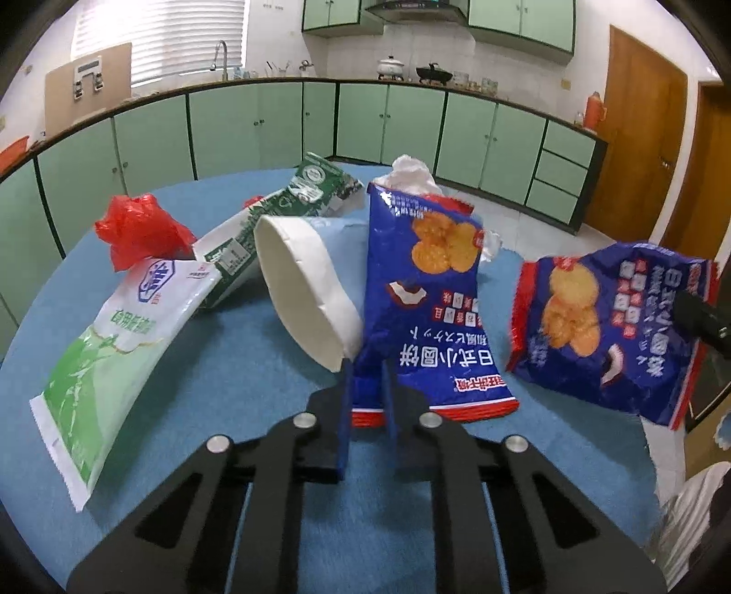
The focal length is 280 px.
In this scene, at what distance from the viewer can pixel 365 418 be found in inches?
4.70

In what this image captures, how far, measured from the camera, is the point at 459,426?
73 mm

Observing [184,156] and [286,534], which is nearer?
[286,534]

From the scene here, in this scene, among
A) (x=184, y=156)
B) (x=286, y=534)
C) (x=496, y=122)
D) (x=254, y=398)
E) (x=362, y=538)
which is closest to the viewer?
(x=286, y=534)

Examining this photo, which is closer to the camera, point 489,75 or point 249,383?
point 249,383

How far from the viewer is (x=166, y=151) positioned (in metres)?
1.014

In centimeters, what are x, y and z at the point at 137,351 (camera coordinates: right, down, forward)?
(-11.4, 2.5, 10.2)

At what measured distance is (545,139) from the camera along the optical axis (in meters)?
1.392

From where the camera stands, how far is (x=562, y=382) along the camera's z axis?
12.5 centimetres

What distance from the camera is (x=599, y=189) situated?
1.704 metres

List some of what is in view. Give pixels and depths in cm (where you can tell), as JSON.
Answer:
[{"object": "blue table mat", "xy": [238, 411], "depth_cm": 12.0}, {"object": "blue cracker bag", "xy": [427, 293], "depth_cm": 13.7}, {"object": "green milk carton", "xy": [283, 206], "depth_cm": 15.3}, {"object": "green-white pouch", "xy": [119, 325]}, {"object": "white paper cup", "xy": [302, 283]}, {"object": "red plastic bag", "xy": [140, 229], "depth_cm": 14.2}]

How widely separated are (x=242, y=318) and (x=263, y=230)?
0.064 metres

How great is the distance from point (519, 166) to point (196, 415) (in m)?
2.120

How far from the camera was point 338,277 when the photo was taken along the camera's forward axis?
0.416ft

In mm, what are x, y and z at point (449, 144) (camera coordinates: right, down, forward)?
(590, -1132, 1776)

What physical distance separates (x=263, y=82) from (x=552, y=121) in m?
1.883

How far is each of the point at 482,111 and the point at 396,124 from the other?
676 millimetres

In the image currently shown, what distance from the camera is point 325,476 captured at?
64 mm
